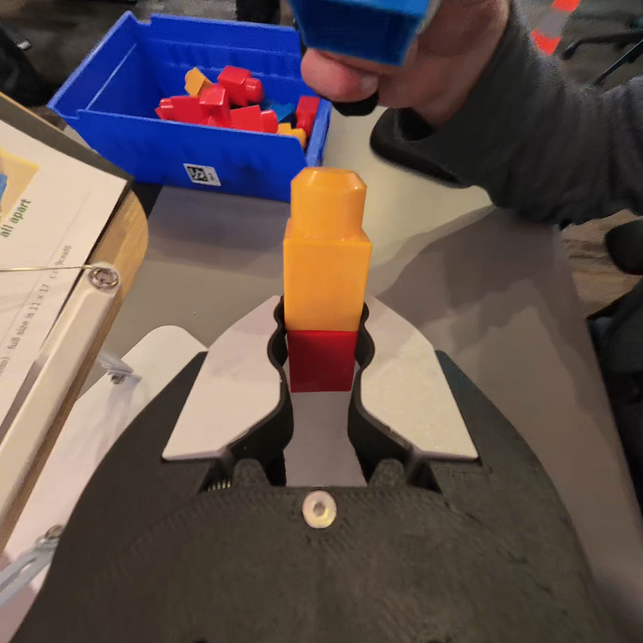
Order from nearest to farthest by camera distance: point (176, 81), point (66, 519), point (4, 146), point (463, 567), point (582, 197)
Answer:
point (463, 567), point (4, 146), point (66, 519), point (582, 197), point (176, 81)

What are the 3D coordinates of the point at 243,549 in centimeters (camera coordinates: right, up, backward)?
(-1.3, -3.7, -4.4)

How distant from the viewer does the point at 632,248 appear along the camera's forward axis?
32.7cm

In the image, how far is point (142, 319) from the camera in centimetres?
31.3

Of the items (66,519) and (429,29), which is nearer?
(429,29)

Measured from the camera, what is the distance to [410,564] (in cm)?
4.3

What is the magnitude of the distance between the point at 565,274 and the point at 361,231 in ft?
1.286

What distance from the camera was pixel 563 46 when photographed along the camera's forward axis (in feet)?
6.295

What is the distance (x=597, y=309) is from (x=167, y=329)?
1614mm

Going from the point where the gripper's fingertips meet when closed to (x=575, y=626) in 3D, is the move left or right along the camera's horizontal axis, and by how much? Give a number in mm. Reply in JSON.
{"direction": "right", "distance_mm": 36}

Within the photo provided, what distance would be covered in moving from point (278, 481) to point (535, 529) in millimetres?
246

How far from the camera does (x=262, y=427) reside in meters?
0.067

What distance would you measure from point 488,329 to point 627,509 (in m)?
0.201

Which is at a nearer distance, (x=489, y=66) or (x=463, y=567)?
(x=463, y=567)

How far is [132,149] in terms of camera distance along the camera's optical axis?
33.3 cm

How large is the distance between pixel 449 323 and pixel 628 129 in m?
0.248

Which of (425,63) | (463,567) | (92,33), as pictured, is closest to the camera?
(463,567)

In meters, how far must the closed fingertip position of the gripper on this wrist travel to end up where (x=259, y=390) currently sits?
0.074

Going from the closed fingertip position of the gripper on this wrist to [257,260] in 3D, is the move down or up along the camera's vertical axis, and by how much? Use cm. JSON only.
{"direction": "up", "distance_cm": 6.9}

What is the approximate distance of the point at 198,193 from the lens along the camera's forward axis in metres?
0.386

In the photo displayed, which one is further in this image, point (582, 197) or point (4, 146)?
point (582, 197)

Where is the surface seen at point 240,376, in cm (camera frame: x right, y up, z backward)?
(-2.5, -1.7, -8.2)

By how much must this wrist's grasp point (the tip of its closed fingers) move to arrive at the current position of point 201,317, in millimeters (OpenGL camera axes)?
(-141, -6, -173)

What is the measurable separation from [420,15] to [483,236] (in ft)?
1.220

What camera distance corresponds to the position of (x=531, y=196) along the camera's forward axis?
0.309 metres

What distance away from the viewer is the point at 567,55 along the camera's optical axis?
1846 mm

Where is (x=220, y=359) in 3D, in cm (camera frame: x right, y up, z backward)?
(-3.3, -1.2, -8.8)
